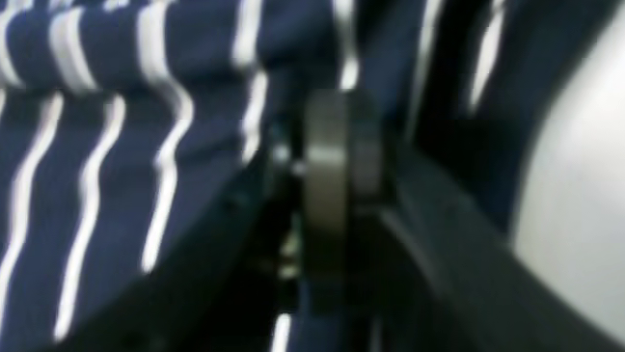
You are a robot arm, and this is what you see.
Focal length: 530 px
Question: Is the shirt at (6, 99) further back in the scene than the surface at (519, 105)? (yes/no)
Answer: Yes

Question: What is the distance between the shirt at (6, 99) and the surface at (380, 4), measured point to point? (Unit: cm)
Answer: 14.2 cm

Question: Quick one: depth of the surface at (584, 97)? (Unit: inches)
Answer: 5.2 in

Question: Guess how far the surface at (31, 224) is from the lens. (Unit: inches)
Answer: 7.3 in

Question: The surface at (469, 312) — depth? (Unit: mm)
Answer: 62 mm

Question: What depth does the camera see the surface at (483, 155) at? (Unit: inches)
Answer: 5.4 in

